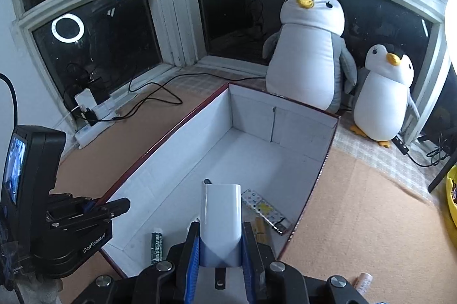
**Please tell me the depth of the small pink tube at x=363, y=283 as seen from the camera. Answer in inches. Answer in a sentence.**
The depth of the small pink tube at x=363, y=283 is 7.2 in.

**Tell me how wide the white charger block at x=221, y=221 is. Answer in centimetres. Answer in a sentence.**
The white charger block at x=221, y=221 is roughly 2.3 cm across.

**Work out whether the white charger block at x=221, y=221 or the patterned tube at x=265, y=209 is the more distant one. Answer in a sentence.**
Between the patterned tube at x=265, y=209 and the white charger block at x=221, y=221, the one that lies farther from the camera is the patterned tube.

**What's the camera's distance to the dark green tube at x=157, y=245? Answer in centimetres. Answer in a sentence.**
The dark green tube at x=157, y=245 has a depth from the camera of 25.1 cm.

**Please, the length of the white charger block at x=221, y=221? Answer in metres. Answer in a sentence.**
A ruler laid along the white charger block at x=221, y=221 would read about 0.048 m.

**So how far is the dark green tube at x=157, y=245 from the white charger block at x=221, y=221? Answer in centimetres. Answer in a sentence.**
Measured in 3D, the distance from the dark green tube at x=157, y=245 to the white charger block at x=221, y=221 is 17.9 cm.

